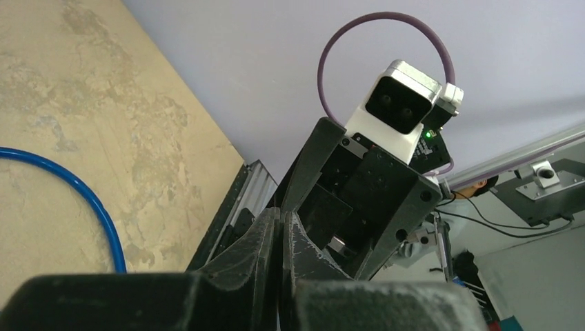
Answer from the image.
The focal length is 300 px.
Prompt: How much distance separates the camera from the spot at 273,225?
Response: 4.7 inches

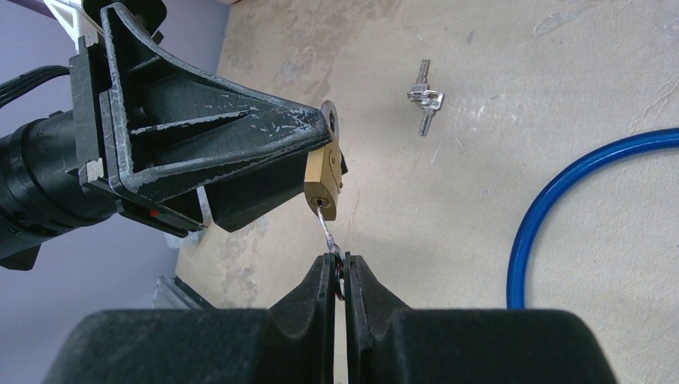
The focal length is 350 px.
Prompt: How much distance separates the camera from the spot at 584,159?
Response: 8.9 inches

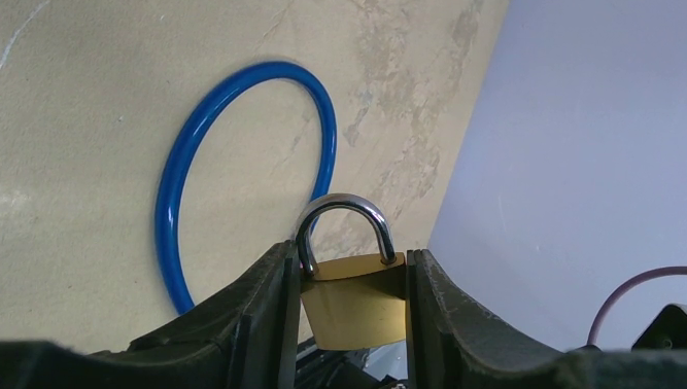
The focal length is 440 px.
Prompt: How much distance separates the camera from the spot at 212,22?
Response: 10.4 inches

